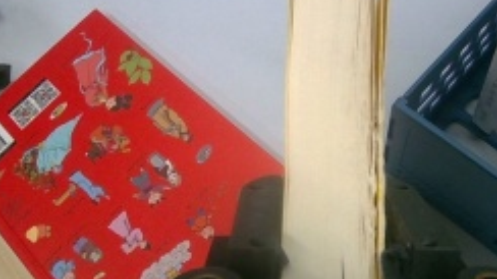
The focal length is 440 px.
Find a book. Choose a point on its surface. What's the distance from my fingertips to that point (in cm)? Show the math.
Where the fingertips would meet: at (317, 207), depth ≈ 11.2 cm
Book: at (100, 163), depth ≈ 32.7 cm
Ahead = object depth − fingertip depth = 32.7 − 11.2 = 21.5 cm
Right of the fingertips ≈ -14.3 cm
Down from the fingertips ≈ -2.0 cm
Total distance = √(ahead² + right² + down²) = √(21.5² + (-14.3)² + (-2.0)²) = 25.9 cm
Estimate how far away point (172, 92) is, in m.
0.337
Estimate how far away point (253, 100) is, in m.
0.336
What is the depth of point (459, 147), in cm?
20.9
